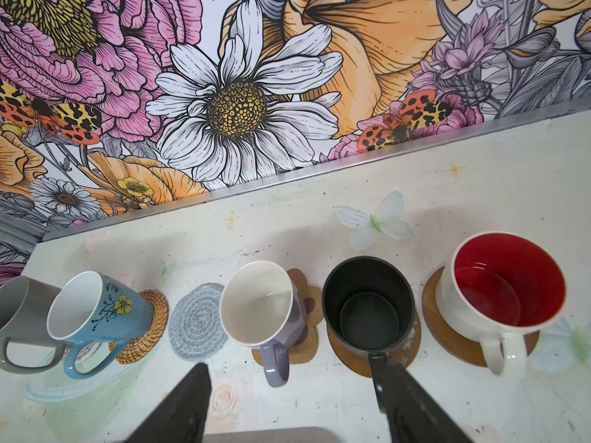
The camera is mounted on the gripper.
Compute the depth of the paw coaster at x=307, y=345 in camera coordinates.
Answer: 312 millimeters
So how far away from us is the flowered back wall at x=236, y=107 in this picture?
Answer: 397 millimeters
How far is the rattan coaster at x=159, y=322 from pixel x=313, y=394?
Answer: 265 millimeters
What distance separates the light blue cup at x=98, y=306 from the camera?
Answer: 305 millimeters
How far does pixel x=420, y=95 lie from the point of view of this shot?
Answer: 396 millimeters
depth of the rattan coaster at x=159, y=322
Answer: 391 millimeters
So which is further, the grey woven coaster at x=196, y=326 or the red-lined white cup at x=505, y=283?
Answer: the grey woven coaster
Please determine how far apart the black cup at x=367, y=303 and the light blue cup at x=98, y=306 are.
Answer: 334 millimeters
